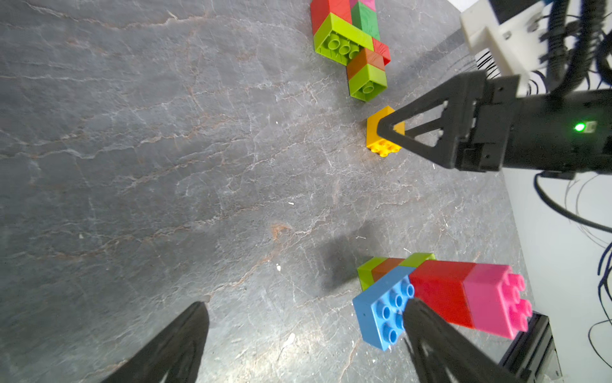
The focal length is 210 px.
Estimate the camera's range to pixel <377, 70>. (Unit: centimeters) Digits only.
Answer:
24.9
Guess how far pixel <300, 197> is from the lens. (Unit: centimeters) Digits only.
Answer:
20.3
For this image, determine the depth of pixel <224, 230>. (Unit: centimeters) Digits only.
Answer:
16.1
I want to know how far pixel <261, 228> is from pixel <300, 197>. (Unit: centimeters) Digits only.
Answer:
4.7
